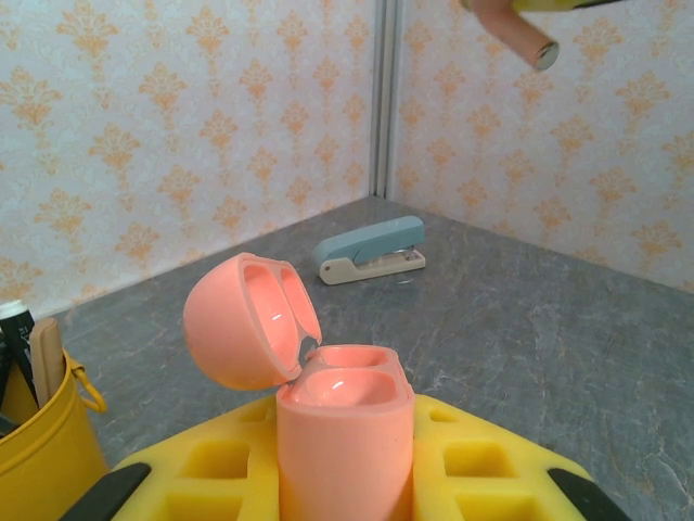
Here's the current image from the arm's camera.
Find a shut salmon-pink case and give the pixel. No shut salmon-pink case in view, so I can't say.
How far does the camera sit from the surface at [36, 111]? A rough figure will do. 0.44 m
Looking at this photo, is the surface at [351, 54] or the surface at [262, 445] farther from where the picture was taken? the surface at [351, 54]
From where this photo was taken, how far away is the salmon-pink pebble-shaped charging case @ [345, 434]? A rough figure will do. 0.06 m
